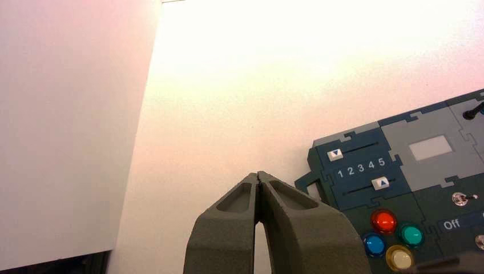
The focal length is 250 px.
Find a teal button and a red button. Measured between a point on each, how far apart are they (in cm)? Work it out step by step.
Teal button: pixel (412, 236), depth ~ 31.2 cm
Red button: pixel (383, 219), depth ~ 32.4 cm
Difference in the image plane ~ 3.4 cm
Depth difference = 32.4 - 31.2 = 1.2 cm
Straight-line distance = sqrt(difference in the image plane**2 + depth difference**2) = sqrt(3.4**2 + 1.2**2) = 3.6 cm
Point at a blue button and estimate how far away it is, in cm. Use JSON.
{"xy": [374, 242], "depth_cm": 31.9}
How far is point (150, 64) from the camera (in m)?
0.61
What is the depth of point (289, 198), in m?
0.10
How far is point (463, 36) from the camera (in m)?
0.47
